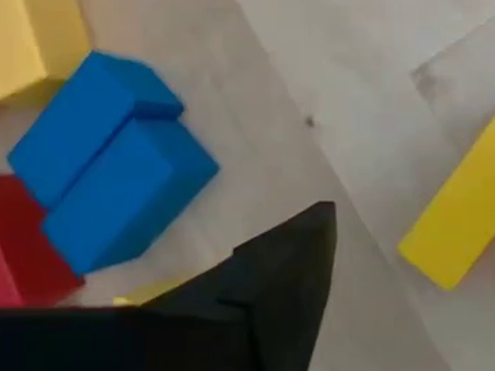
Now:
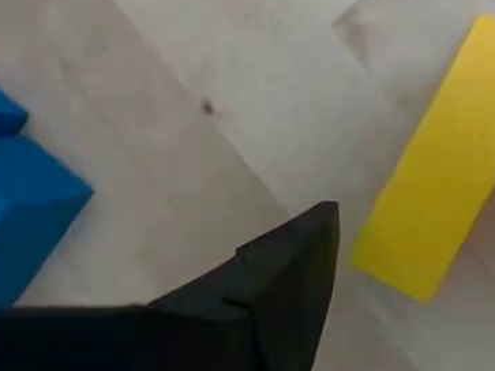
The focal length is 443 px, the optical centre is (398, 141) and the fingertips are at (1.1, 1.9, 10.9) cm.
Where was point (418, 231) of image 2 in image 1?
[451, 235]
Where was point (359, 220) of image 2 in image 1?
[410, 220]
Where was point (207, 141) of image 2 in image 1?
[305, 146]
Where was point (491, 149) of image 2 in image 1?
out of view
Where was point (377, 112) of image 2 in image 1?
[434, 143]
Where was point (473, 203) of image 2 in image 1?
out of view
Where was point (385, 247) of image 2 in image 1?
[425, 243]
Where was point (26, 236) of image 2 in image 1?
[176, 192]
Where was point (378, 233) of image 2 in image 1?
[422, 232]
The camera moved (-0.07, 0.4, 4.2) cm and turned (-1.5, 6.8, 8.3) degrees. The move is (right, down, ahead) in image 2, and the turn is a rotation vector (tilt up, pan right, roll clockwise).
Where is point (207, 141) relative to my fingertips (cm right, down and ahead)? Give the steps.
Match in image 1: (305, 146)
Lens distortion: small
With the camera's turn undone = (305, 146) rotated by (1.5, -6.8, -8.3) degrees = (250, 152)
Parallax in x = 250 - 207 = 43 px
Pixels from centre = 250 - 398 = -148 px
Depth = (focal length · move right - pixels from centre · move ahead) / parallax = (443 · (-0.07) - (-148) · 4.2) / 43 = (-31.01 - (-621.6)) / 43 = 590.59 / 43 = 13.7 cm
Right of the camera = (x - centre x) · depth / focal length = (207 - 398) · 13.7 / 443 = -5.9 cm
Down from the camera = (y - centre y) · depth / focal length = (141 - 141) · 13.7 / 443 = 0.0 cm
Offset = (right, down, depth) - fingertips = (-5.9, 0.0, 13.7) - (1.1, 1.9, 10.9) = (-7.0, -1.9, 2.8) cm
Between the fingers? no
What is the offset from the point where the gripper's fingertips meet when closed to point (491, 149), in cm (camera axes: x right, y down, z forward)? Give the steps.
Match in image 1: out of view, so can't triangulate
Depth by eye ≈ 11.2 cm
Right of the camera = (x - centre x) · depth / focal length = (491 - 398) · 11.2 / 443 = 2.4 cm
Down from the camera = (y - centre y) · depth / focal length = (149 - 141) · 11.2 / 443 = 0.2 cm
Offset = (right, down, depth) - fingertips = (2.4, 0.2, 11.2) - (1.1, 1.9, 10.9) = (1.3, -1.7, 0.3) cm
Between the fingers? maybe
